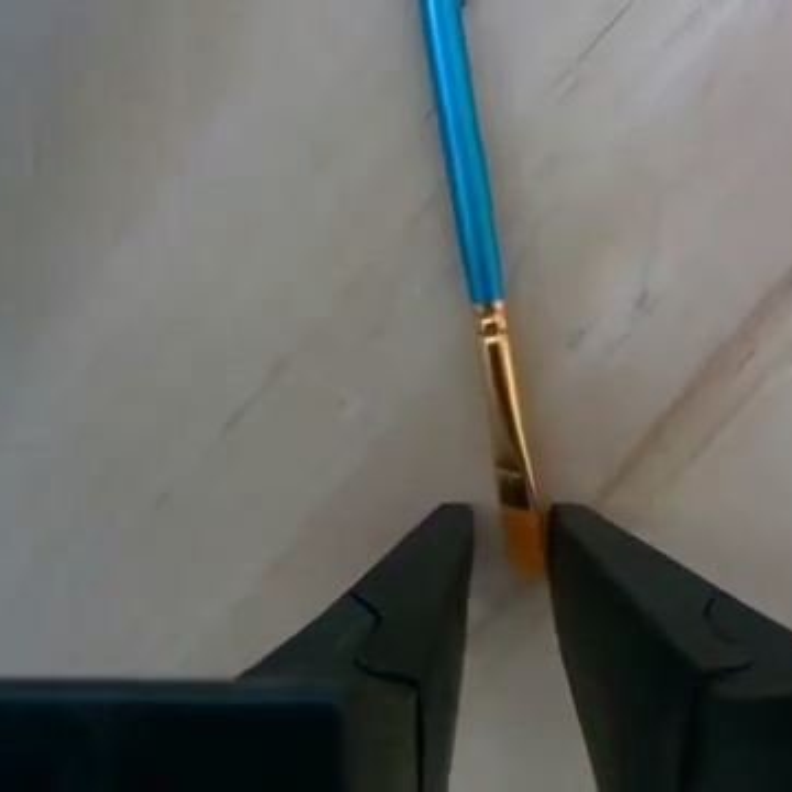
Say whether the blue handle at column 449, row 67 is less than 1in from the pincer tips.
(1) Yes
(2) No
2
